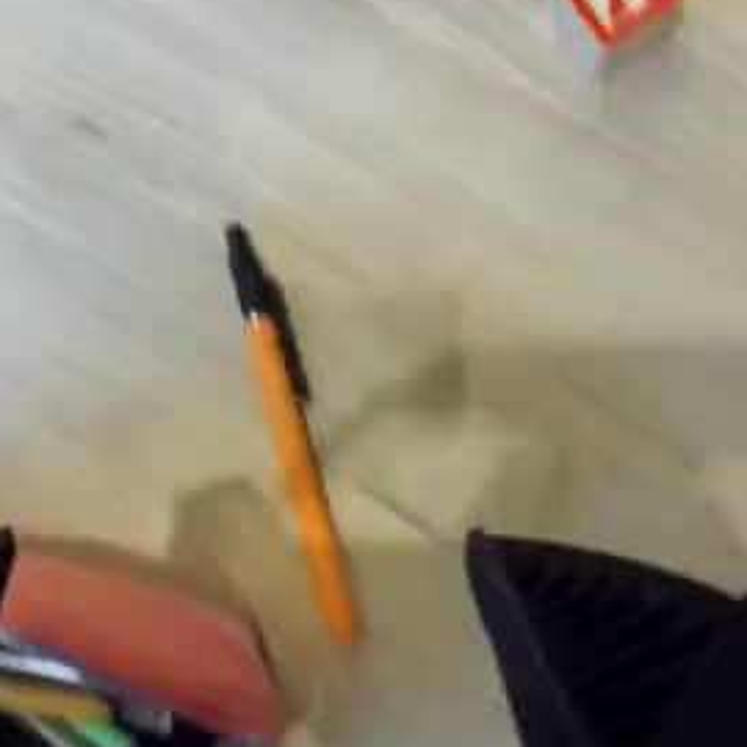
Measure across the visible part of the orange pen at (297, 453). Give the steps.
True size ≈ 14.3 cm
Edges: (247, 236), (341, 643)
Size in the image = √((341 − 247)² + (643 − 236)²) = 418 px
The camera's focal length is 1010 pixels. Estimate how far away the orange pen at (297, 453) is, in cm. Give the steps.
Depth = focal length × true size ÷ size in the image = 1010 × 14.3 ÷ 418 = 34.6 cm
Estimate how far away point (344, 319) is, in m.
0.35
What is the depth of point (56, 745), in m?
0.33
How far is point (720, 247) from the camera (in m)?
0.32
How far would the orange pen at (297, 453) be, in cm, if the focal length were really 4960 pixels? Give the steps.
Depth = focal length × true size ÷ size in the image = 4960 × 14.3 ÷ 418 = 169.7 cm
